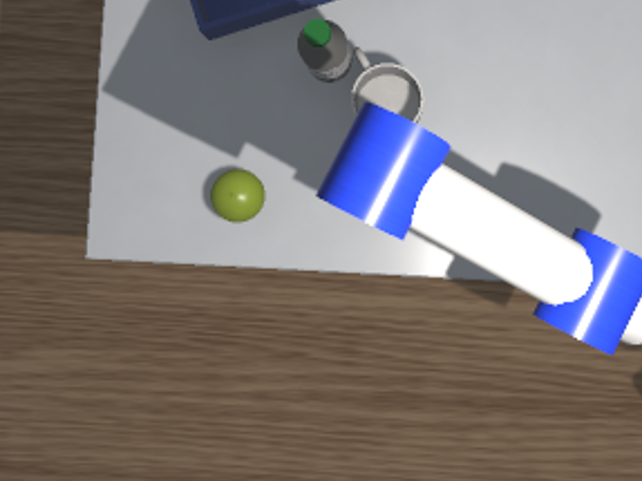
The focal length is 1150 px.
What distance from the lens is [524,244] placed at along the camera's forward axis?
3.126ft

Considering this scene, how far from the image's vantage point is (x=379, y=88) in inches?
59.00

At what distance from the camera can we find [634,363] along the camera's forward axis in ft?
6.869

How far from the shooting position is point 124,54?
1.524 meters

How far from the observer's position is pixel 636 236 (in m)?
1.484

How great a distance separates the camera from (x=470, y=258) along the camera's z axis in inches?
37.85

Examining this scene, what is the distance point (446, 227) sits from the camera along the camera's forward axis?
0.935 metres

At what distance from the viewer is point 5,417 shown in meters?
2.172
